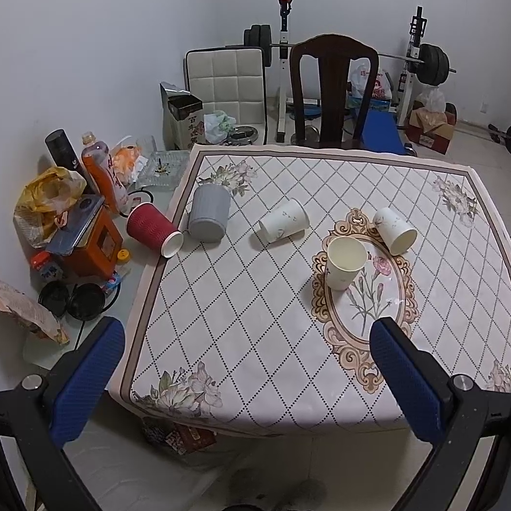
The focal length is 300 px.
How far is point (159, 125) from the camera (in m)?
1.202
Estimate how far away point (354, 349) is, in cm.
46.9
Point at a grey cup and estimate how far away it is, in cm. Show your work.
Position in the image: (209, 216)
Opposite edges: (203, 241), (215, 184)
Span in the image = √((215 − 203)² + (241 − 184)²) = 58 px
True span ≈ 12.5 cm
Distance = focal length × true span ÷ span in the image = 300 × 12.5 ÷ 58 = 64.7 cm
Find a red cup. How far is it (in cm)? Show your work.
Position in the image: (149, 227)
Opposite edges: (132, 210), (175, 254)
Span in the image = √((175 − 132)² + (254 − 210)²) = 62 px
True span ≈ 13.1 cm
Distance = focal length × true span ÷ span in the image = 300 × 13.1 ÷ 62 = 63.4 cm
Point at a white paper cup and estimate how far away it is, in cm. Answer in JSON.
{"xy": [346, 253], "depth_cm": 50.2}
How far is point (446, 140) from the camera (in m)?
1.910
